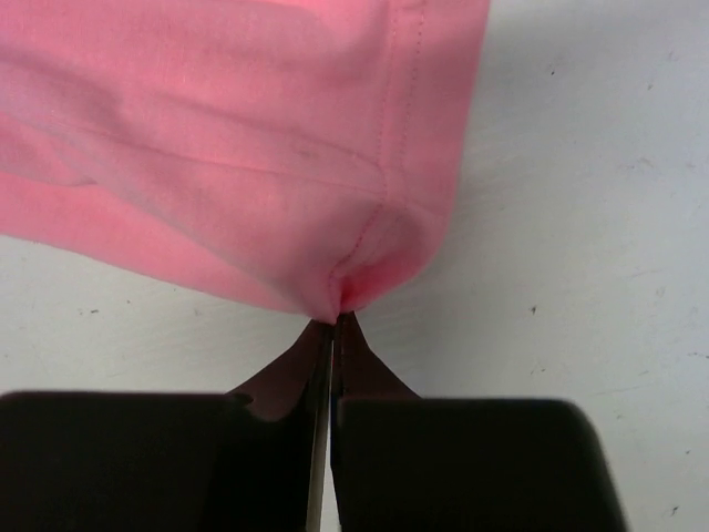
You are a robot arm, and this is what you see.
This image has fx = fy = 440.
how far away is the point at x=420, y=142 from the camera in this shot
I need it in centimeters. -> That's 12 cm.
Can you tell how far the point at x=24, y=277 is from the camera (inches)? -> The camera is 6 in from the point at x=24, y=277.
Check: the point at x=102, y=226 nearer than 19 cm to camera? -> yes
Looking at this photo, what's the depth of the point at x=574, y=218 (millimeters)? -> About 131 mm.
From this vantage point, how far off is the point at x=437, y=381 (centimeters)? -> Roughly 16 cm from the viewpoint.
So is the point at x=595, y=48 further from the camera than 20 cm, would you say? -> no
